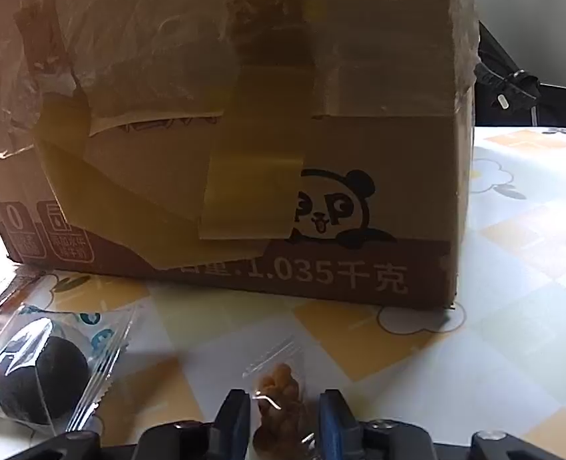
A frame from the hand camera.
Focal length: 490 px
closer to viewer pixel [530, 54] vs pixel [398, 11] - pixel [398, 11]
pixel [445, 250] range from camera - 188 mm
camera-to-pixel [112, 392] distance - 197 mm
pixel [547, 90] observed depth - 833 mm
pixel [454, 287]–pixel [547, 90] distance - 823 mm
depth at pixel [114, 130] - 210 mm
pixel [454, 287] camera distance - 198 mm
